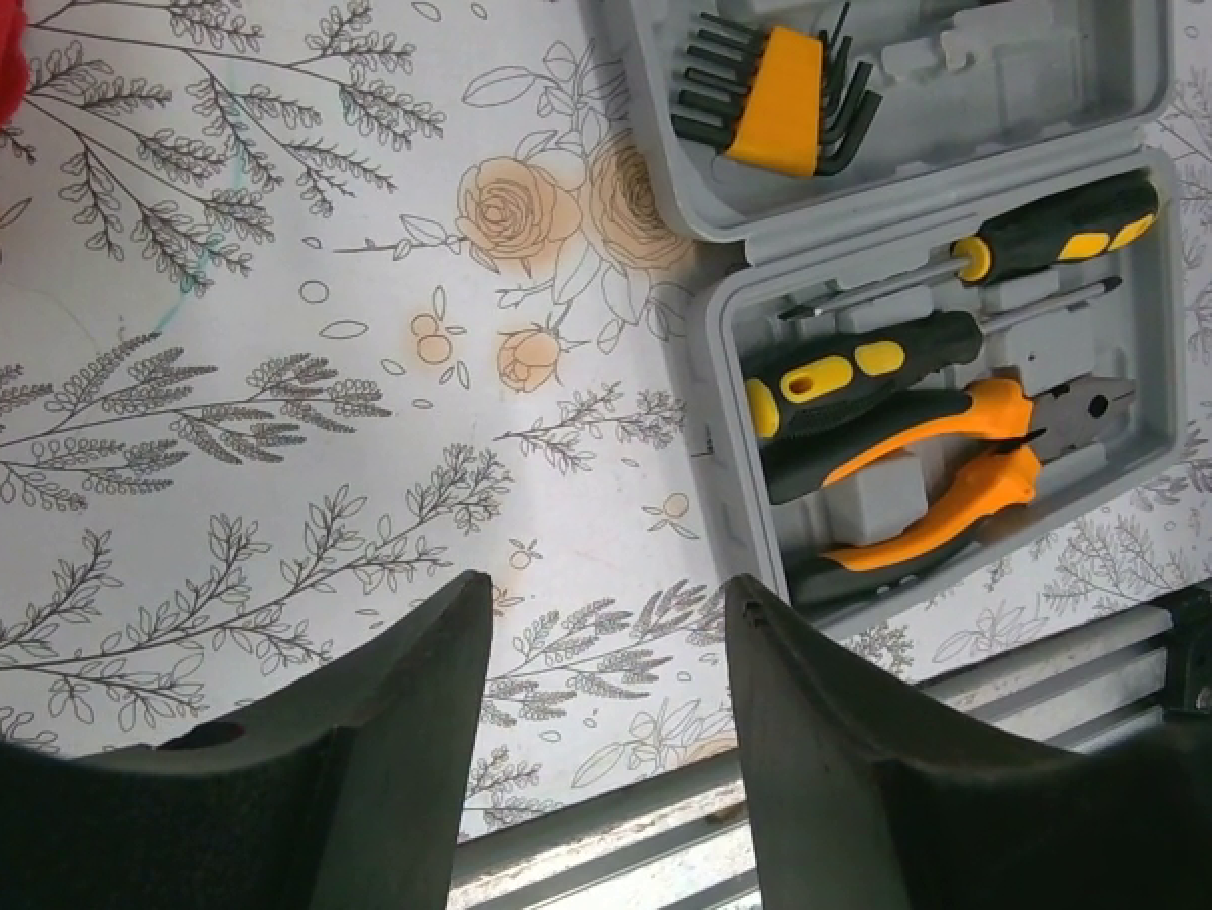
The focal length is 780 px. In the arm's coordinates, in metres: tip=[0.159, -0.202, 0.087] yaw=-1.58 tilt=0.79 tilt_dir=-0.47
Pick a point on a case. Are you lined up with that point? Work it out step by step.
Case: pixel (1022, 101)
Where the gripper would land if lowered vertically: (494, 511)
Offset right in the image ~ 0.184 m
Offset up in the image ~ 0.129 m
Image right, in the arm's axes = (cos(yaw), sin(yaw)) = (cos(-1.58), sin(-1.58)) = (-0.009, -1.000)
Image up, in the arm's axes = (-sin(yaw), cos(yaw)) = (1.000, -0.009)
Move = offset right * image right + offset up * image up = 0.184 * (-0.009, -1.000) + 0.129 * (1.000, -0.009) = (0.127, -0.185) m
Target = tip + move = (0.159, -0.202) + (0.127, -0.185) = (0.286, -0.387) m
Distance to move = sqrt(0.127**2 + (-0.185)**2) = 0.224 m
Lined up (within 0.02 m)? 0.224 >= 0.02, so no
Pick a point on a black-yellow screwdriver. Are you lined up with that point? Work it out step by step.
Black-yellow screwdriver: pixel (1088, 221)
Where the gripper would land if lowered vertically: (494, 511)
Offset right in the image ~ 0.196 m
Offset up in the image ~ 0.088 m
Image right, in the arm's axes = (cos(yaw), sin(yaw)) = (cos(-1.58), sin(-1.58)) = (-0.009, -1.000)
Image up, in the arm's axes = (-sin(yaw), cos(yaw)) = (1.000, -0.009)
Move = offset right * image right + offset up * image up = 0.196 * (-0.009, -1.000) + 0.088 * (1.000, -0.009) = (0.086, -0.197) m
Target = tip + move = (0.159, -0.202) + (0.086, -0.197) = (0.245, -0.399) m
Distance to move = sqrt(0.086**2 + (-0.197)**2) = 0.215 m
Lined up (within 0.02 m)? 0.215 >= 0.02, so no
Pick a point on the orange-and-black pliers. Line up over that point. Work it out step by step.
Orange-and-black pliers: pixel (1056, 421)
Where the gripper would land if lowered vertically: (494, 511)
Offset right in the image ~ 0.198 m
Offset up in the image ~ 0.020 m
Image right, in the arm's axes = (cos(yaw), sin(yaw)) = (cos(-1.58), sin(-1.58)) = (-0.009, -1.000)
Image up, in the arm's axes = (-sin(yaw), cos(yaw)) = (1.000, -0.009)
Move = offset right * image right + offset up * image up = 0.198 * (-0.009, -1.000) + 0.020 * (1.000, -0.009) = (0.018, -0.198) m
Target = tip + move = (0.159, -0.202) + (0.018, -0.198) = (0.177, -0.400) m
Distance to move = sqrt(0.018**2 + (-0.198)**2) = 0.199 m
Already lined up (within 0.02 m)? 0.199 >= 0.02, so no
